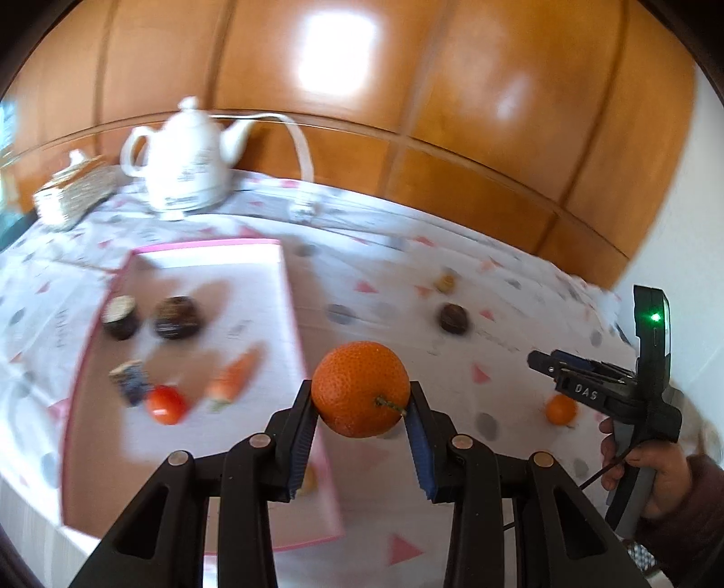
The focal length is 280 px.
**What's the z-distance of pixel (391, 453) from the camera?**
Around 0.192 meters

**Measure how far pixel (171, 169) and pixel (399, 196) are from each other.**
Around 0.413 meters

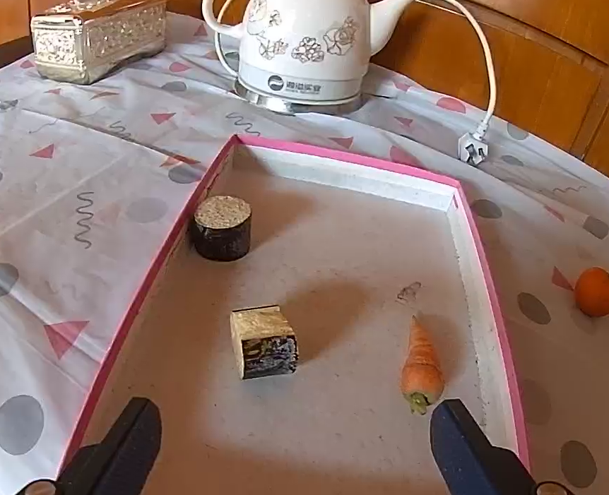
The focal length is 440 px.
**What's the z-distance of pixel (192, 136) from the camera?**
Around 0.389 meters

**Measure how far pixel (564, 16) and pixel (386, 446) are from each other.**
Around 0.515 meters

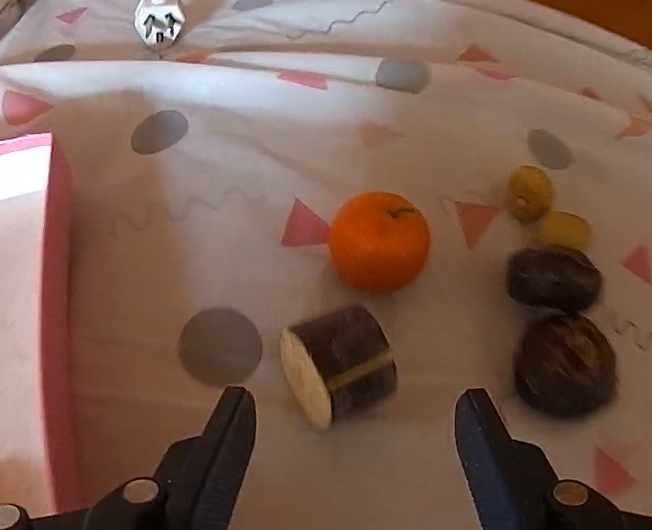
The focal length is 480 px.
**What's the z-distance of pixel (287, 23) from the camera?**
Around 0.295 meters

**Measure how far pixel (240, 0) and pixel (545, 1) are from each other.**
Around 0.250 meters

